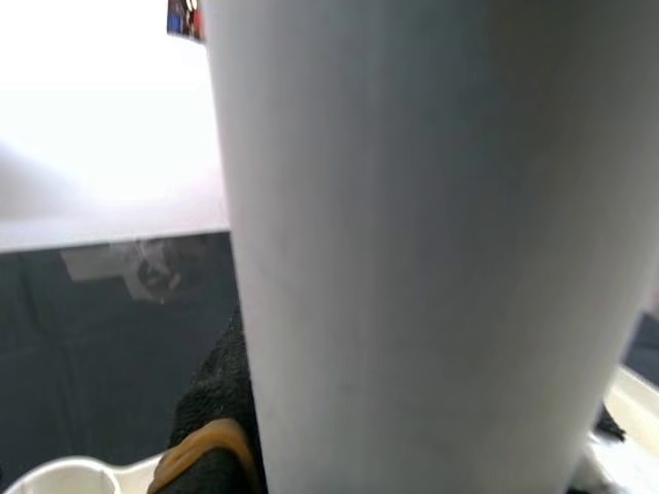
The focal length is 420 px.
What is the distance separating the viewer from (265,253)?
58 mm

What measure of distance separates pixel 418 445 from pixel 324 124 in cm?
4.6

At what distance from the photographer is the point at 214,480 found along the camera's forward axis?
5.9 centimetres

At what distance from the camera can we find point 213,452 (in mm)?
62

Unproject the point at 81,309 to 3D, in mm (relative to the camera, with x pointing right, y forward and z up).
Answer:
(-224, 376, -58)

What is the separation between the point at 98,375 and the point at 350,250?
0.340 m

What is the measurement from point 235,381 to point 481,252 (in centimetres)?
4.5

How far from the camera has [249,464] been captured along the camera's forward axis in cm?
6.4

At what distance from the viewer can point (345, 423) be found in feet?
0.198

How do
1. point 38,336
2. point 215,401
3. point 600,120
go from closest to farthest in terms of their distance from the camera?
point 600,120, point 215,401, point 38,336

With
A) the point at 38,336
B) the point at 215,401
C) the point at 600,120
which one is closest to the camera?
the point at 600,120

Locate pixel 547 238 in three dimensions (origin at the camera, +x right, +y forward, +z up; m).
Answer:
(0.026, 0.050, 0.001)

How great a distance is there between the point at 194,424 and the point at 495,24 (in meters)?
0.068

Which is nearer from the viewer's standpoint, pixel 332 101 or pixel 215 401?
pixel 332 101

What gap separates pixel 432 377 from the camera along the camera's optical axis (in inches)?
2.19

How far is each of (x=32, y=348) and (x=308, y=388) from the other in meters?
0.357

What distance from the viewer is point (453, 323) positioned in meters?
0.053

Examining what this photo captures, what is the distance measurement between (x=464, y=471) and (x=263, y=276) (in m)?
0.041

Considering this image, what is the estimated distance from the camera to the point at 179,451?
0.204 feet

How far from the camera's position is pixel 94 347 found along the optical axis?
34.3 centimetres

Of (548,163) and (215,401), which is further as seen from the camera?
(215,401)

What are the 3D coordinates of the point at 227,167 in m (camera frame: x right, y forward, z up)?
(-0.015, 0.061, 0.011)
